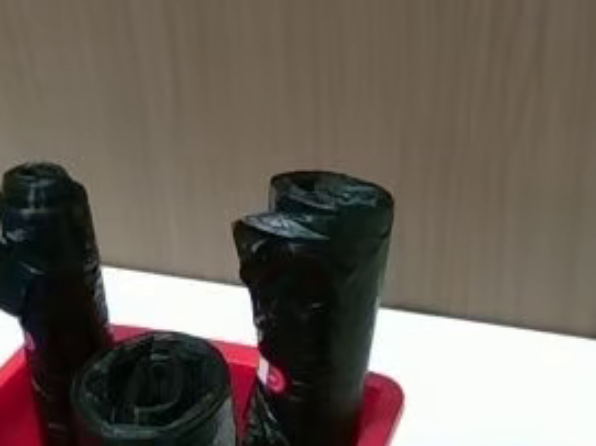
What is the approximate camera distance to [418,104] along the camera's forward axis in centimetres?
49.4

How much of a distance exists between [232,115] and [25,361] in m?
0.211

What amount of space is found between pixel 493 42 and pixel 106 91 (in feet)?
0.781

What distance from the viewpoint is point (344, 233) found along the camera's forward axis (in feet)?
1.015

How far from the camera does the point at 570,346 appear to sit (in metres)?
0.516

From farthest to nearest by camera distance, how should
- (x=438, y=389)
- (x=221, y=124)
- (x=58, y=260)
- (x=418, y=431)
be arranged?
(x=221, y=124) → (x=438, y=389) → (x=418, y=431) → (x=58, y=260)

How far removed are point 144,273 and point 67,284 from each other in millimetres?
259

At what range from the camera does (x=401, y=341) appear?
0.530m

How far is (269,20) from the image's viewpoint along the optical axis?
0.497 m

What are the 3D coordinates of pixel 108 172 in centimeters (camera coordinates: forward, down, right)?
(58.0, -3.4, -12.9)

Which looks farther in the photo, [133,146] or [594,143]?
[133,146]

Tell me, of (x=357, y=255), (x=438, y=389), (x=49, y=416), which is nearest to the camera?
(x=357, y=255)

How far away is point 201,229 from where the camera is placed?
0.579 m

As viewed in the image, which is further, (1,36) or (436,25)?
(1,36)

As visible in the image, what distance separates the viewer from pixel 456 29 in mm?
469

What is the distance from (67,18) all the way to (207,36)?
96mm

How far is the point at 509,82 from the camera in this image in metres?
0.474

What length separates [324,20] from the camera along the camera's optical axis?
0.488 m

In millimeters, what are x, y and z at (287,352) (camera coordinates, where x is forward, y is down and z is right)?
(331, 50, -5)

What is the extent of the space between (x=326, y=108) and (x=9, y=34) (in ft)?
0.710

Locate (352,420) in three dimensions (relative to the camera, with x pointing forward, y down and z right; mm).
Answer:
(346, 79, 21)

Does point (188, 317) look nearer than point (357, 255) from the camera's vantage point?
No

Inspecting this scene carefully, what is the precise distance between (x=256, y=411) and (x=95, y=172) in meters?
0.285
